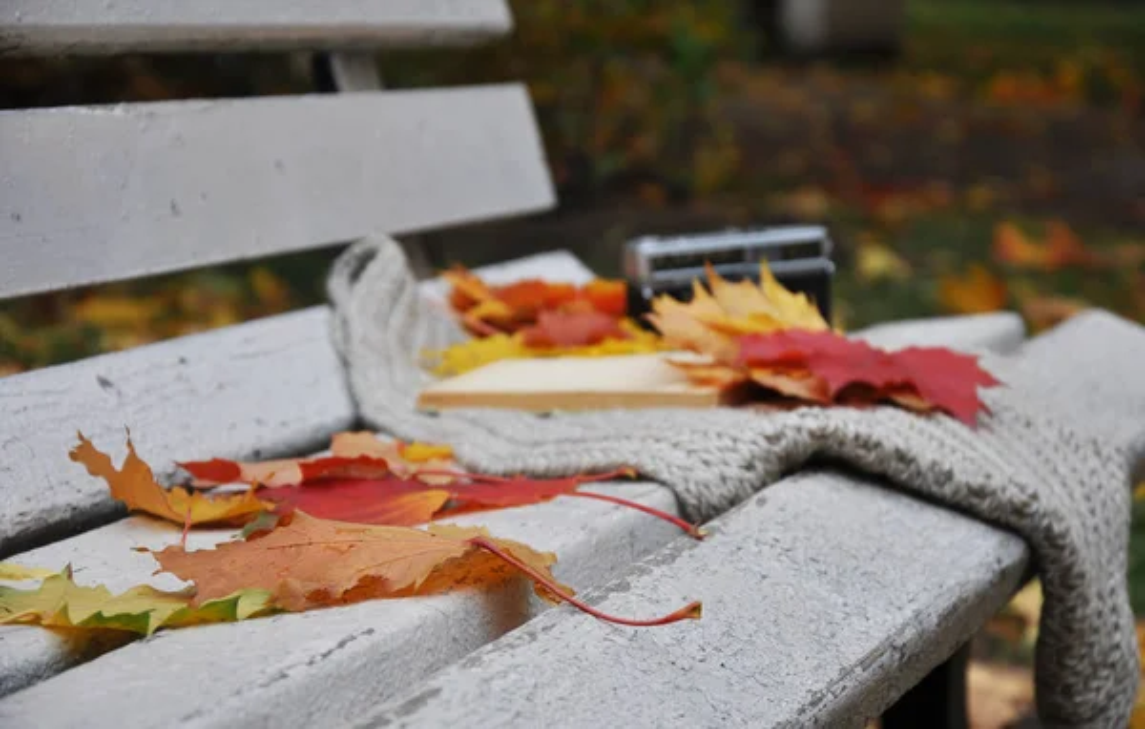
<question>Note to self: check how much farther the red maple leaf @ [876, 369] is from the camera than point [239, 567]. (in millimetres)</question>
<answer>235 mm more distance.</answer>
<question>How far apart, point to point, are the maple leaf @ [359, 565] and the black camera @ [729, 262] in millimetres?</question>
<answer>497 mm or so.</answer>
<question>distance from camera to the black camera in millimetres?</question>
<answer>1352 mm, roughly.</answer>
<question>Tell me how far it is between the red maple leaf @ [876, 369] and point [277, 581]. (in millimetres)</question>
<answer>They're about 387 mm apart.</answer>
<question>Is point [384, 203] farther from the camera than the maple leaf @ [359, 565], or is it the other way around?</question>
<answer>Farther: point [384, 203]</answer>
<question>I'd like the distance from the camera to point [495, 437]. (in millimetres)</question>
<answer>1158 mm.</answer>
